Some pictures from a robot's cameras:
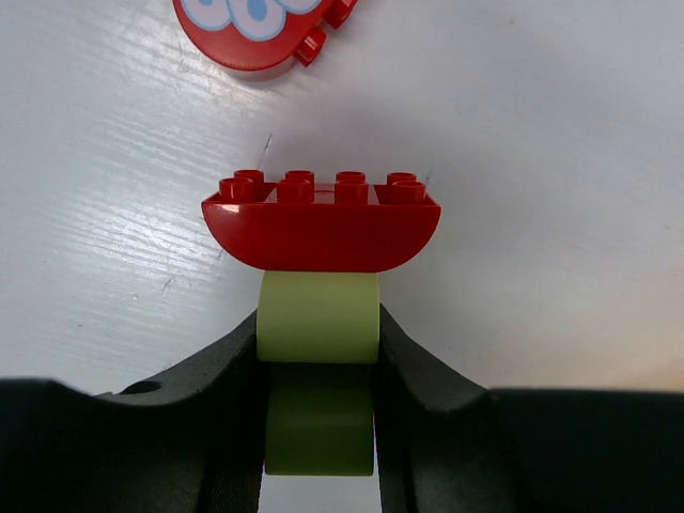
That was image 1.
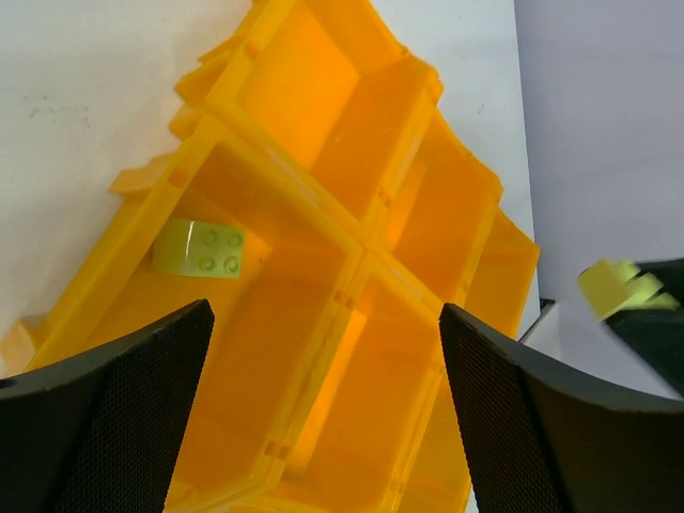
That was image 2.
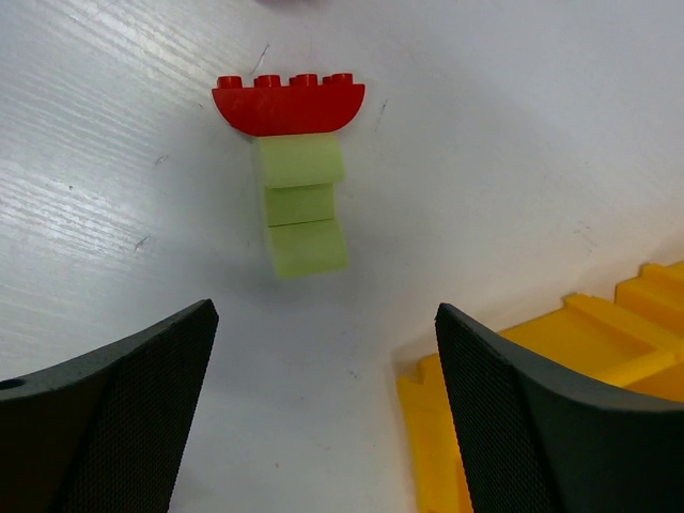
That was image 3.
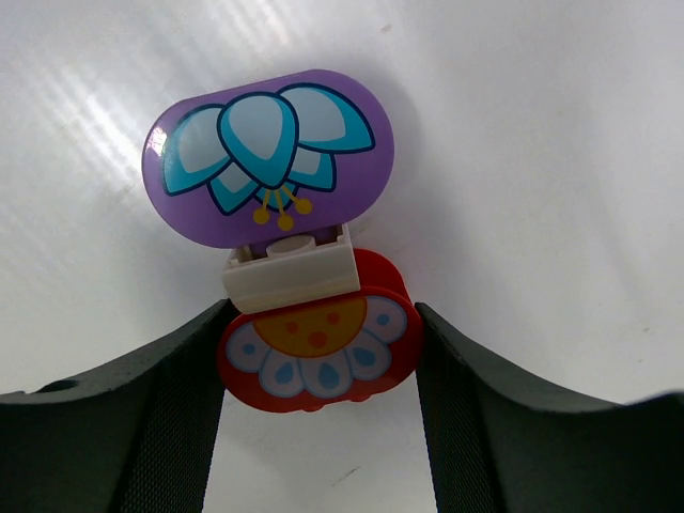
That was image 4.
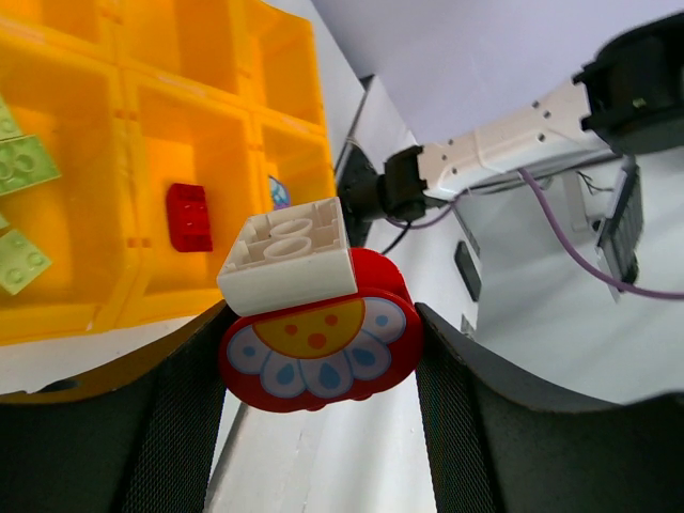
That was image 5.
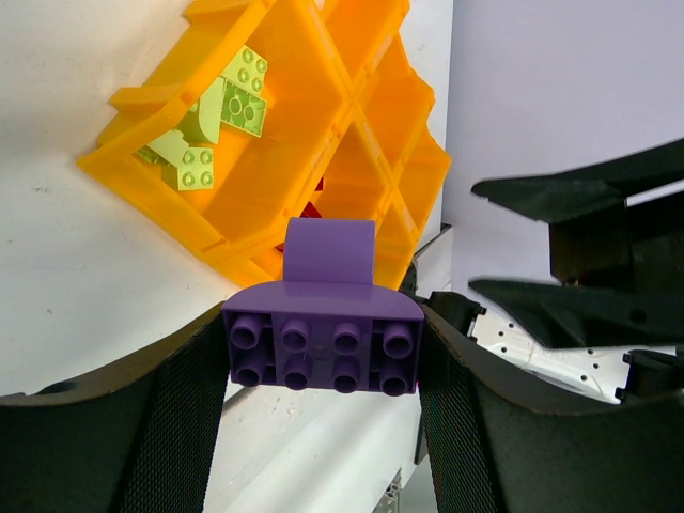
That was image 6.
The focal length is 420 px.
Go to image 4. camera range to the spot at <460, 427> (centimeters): 9
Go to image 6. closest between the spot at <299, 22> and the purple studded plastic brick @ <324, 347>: purple studded plastic brick @ <324, 347>
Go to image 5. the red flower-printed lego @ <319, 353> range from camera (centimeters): 12
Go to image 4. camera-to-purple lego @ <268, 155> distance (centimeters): 10
